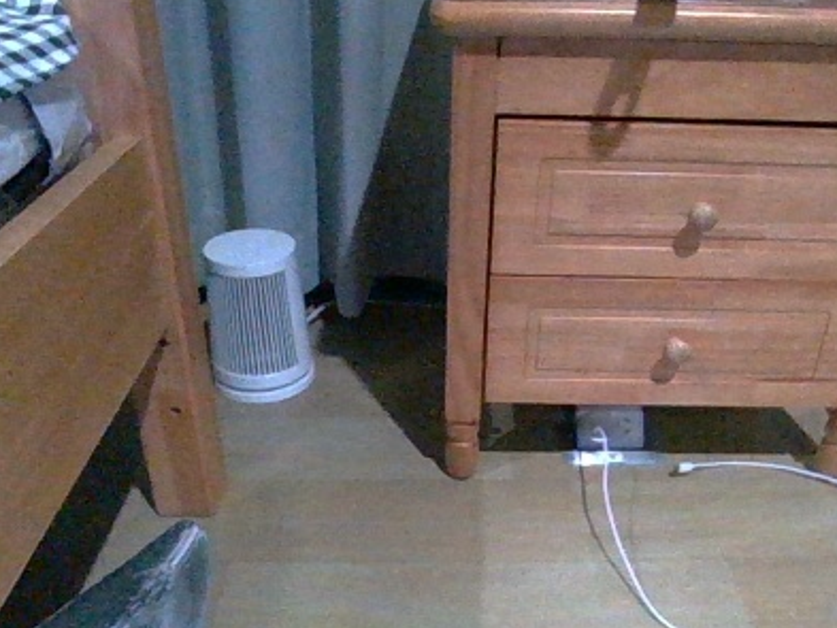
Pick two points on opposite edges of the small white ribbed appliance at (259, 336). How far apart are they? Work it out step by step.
Real size ≈ 20.6 cm
Edges: (246, 231), (267, 400)
Size in pixels = √((267 − 246)² + (400 − 231)²) = 170 px
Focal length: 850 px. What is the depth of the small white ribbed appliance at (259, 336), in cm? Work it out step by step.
Depth = focal length × real size ÷ size in pixels = 850 × 20.6 ÷ 170 = 103.0 cm
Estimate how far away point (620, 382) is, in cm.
87.1
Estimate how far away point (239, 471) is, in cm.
97.3
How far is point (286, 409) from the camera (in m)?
1.078
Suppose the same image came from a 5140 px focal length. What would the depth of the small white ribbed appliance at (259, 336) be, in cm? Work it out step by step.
Depth = focal length × real size ÷ size in pixels = 5140 × 20.6 ÷ 170 = 622.8 cm
